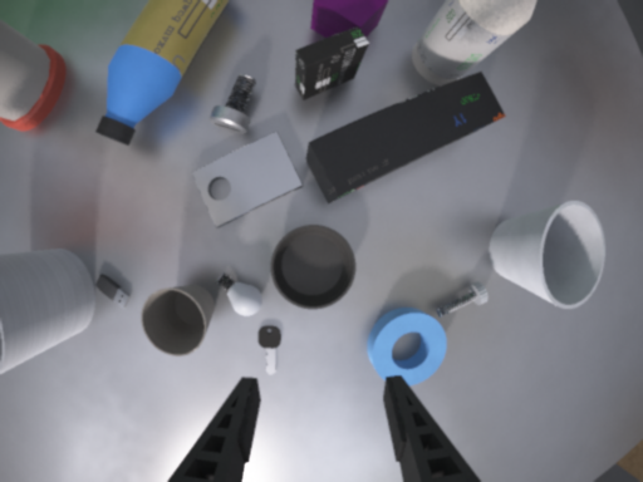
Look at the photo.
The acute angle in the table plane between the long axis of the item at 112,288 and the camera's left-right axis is 33 deg.
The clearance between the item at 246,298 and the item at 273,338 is 1.6 cm.
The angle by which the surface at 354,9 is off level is 0 deg.
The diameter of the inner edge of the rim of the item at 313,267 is 5.7 cm.
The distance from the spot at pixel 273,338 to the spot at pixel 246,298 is 4.4 cm.
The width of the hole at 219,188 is 1.8 cm.
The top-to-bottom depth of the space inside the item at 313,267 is 1.6 cm.
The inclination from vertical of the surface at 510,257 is 8 deg.
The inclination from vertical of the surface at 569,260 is 9 deg.
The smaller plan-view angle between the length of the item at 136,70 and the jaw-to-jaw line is 67 deg.
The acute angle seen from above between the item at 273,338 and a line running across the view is 89 deg.
